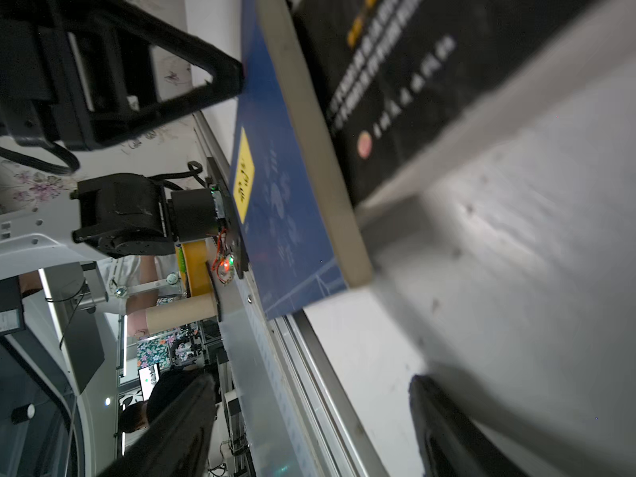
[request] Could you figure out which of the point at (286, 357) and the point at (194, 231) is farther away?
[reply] the point at (194, 231)
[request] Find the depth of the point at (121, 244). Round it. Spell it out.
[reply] thirty centimetres
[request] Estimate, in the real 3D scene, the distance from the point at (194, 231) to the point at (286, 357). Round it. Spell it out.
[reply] twenty-one centimetres
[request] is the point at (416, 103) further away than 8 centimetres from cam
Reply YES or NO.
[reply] NO
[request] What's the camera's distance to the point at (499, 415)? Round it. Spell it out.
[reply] seven centimetres
